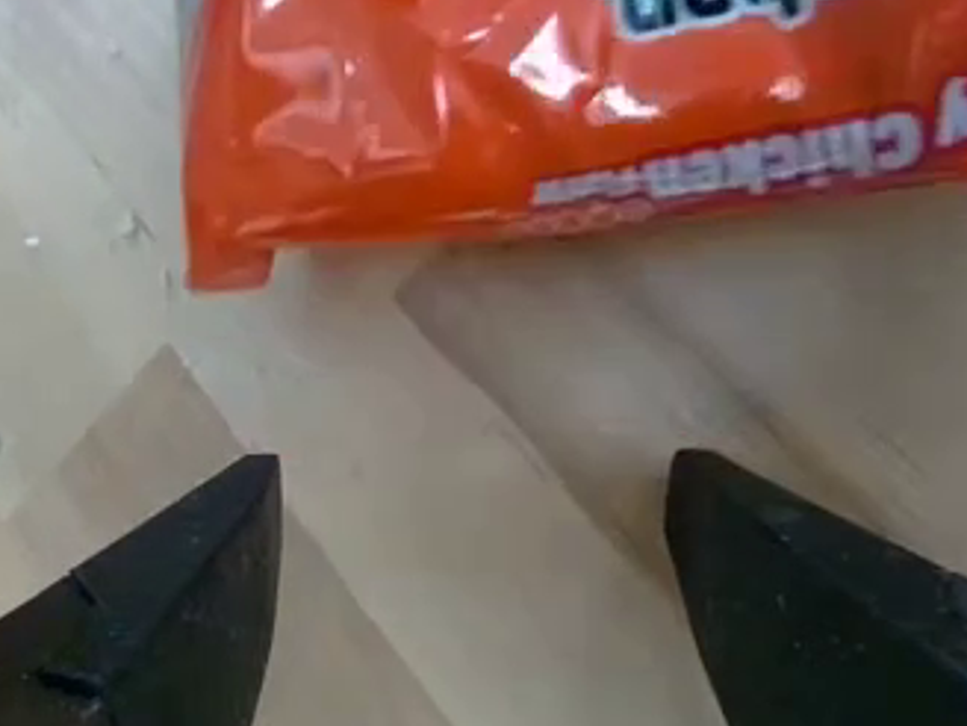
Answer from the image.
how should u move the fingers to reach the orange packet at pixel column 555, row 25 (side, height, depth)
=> right by 0.4 centimeters; up by 5.2 centimeters; forward by 0.3 centimeters
